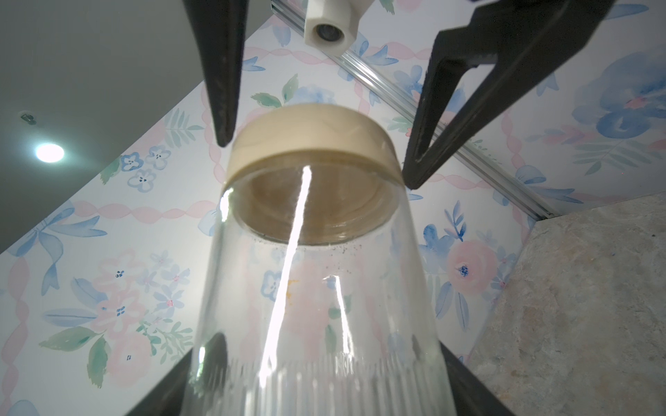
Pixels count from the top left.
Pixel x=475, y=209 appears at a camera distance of 63.5cm.
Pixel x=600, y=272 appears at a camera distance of 39.5cm.
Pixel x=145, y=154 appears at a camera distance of 58.8cm.
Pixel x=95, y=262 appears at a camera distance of 51.6cm.
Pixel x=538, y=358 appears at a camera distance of 39.3cm.
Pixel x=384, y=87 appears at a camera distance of 66.3cm.
